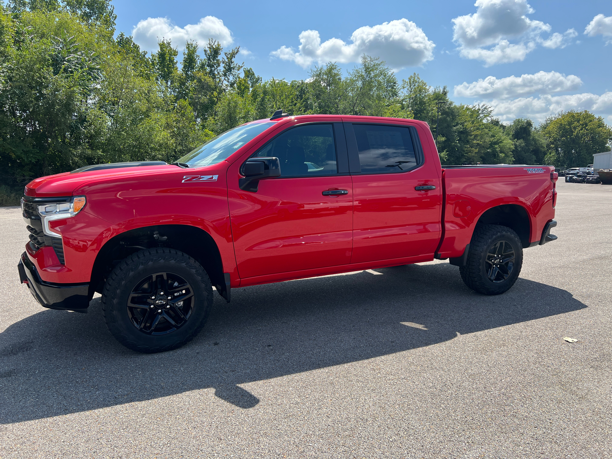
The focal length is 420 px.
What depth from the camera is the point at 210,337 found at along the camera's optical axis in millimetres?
3902

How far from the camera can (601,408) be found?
274 cm

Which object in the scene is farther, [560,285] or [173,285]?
[560,285]

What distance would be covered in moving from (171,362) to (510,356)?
280cm

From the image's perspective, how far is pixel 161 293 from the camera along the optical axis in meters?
3.52

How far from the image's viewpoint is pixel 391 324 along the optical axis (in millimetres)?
4219

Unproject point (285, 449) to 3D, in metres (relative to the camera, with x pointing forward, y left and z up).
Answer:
(2.33, 0.11, -1.22)

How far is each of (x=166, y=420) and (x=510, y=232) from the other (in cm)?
433

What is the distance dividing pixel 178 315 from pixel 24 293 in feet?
9.12

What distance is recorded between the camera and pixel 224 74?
58.9 m

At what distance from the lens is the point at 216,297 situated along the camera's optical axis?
520cm

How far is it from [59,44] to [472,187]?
28581 mm

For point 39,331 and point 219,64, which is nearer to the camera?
point 39,331

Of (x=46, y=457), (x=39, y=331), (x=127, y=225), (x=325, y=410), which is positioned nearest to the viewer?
(x=46, y=457)

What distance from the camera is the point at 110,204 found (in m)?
3.26

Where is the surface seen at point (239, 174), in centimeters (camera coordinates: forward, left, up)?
(371, 59, 49)

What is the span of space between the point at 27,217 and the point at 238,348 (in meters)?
2.04

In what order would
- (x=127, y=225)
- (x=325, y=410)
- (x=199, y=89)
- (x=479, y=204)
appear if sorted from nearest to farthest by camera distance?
(x=325, y=410)
(x=127, y=225)
(x=479, y=204)
(x=199, y=89)

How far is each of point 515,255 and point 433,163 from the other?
1622 mm

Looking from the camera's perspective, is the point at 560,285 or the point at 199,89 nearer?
the point at 560,285

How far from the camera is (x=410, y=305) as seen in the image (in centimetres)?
483

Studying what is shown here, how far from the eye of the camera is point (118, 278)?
3328 millimetres

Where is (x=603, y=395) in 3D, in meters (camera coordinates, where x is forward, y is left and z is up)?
(2.90, -2.06, -1.15)
